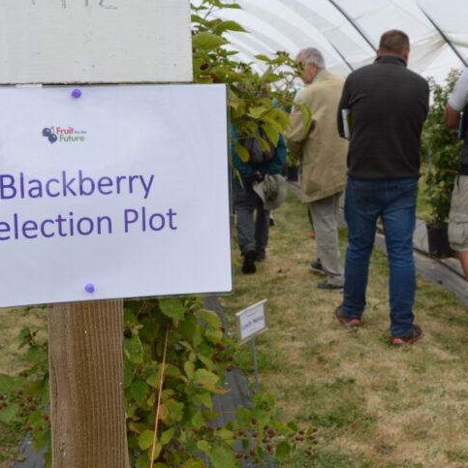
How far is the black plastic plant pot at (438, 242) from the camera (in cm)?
685.5
